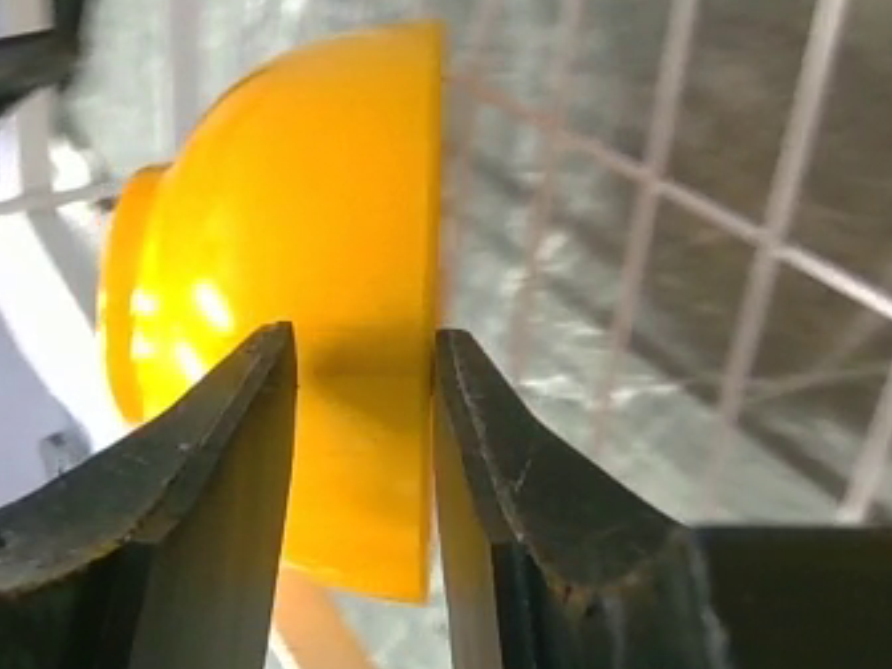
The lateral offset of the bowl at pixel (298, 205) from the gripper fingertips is 0.010m to the left.
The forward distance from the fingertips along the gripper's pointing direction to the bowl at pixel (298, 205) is 0.025m.
